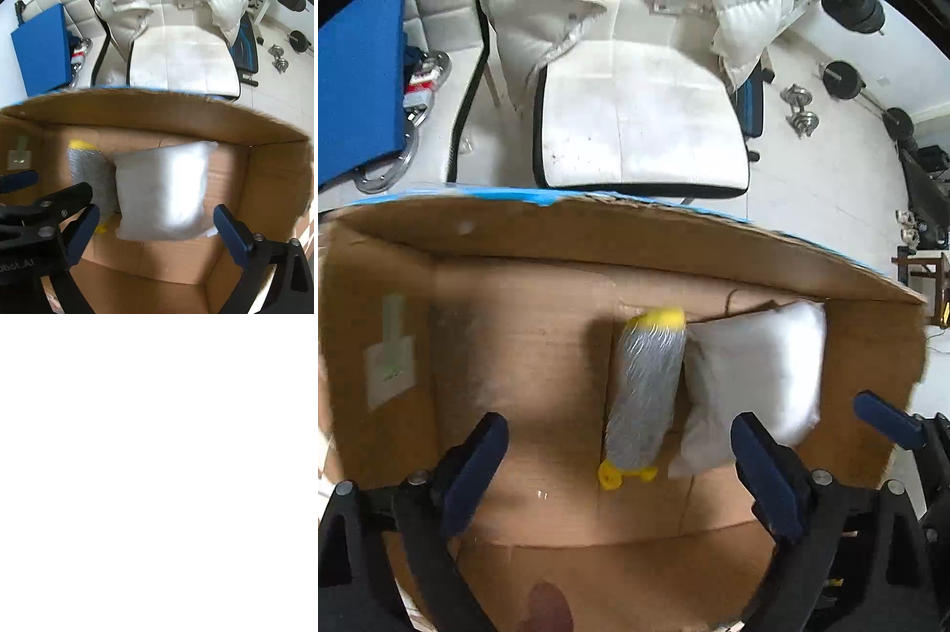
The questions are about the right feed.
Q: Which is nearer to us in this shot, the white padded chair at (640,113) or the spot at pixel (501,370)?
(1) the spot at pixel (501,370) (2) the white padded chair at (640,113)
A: 1
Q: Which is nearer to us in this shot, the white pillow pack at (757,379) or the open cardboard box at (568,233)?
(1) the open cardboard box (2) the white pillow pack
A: 1
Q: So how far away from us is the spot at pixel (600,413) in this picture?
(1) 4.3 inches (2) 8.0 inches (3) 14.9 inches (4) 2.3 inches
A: 2
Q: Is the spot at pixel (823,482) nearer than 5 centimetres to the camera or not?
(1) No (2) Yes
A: 1
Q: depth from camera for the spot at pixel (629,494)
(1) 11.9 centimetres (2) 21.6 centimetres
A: 2
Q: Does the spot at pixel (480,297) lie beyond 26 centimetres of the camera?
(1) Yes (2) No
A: 2
